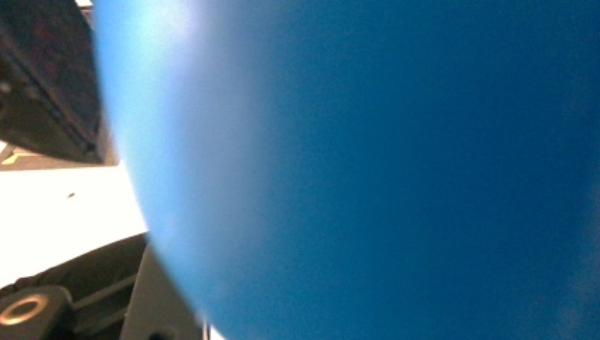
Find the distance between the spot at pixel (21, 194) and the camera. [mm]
1294 millimetres
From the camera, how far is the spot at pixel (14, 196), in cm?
129.2 centimetres
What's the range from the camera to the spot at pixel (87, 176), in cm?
135.3 centimetres
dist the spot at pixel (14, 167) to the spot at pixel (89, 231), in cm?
61.8 centimetres
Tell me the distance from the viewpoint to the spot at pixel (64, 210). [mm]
1223 millimetres
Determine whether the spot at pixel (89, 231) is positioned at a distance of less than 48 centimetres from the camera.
no
